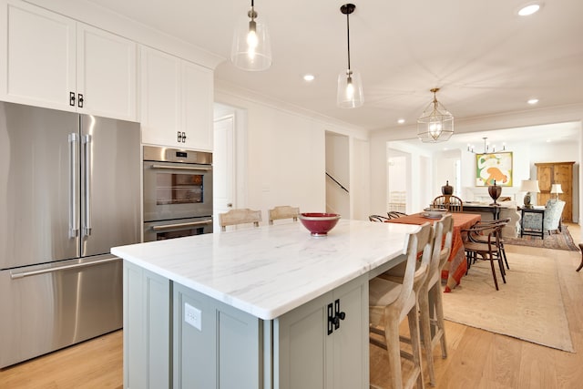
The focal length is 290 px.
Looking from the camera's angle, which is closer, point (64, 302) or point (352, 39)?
point (64, 302)

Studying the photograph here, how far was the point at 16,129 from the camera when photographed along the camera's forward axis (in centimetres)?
183

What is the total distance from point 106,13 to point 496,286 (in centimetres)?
463

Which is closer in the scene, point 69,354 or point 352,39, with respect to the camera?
point 69,354

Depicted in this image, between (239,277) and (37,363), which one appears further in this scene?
(37,363)

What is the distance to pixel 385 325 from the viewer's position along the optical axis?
1.38 metres

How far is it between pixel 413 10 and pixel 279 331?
99.1 inches

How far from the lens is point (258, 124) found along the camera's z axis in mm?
4277

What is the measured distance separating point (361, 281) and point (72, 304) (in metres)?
2.12

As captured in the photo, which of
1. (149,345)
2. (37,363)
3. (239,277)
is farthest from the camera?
(37,363)

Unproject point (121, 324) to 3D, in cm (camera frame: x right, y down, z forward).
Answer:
(-140, 108, 236)

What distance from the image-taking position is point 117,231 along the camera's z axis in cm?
227

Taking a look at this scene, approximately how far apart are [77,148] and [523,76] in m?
4.81

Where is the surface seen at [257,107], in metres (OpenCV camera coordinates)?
(-0.51, -1.29, 4.27)

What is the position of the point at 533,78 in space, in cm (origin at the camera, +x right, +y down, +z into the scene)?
(307, -147, 362)

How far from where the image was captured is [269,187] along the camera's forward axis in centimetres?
441

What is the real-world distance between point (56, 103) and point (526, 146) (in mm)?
11604

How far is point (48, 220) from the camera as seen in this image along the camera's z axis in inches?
77.2

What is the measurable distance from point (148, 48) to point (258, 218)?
1.80 m

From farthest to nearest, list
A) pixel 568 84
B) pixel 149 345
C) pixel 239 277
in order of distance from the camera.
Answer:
pixel 568 84, pixel 149 345, pixel 239 277

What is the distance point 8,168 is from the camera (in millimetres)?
1812

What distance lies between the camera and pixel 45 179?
194 centimetres

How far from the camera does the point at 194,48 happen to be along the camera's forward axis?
9.30 ft
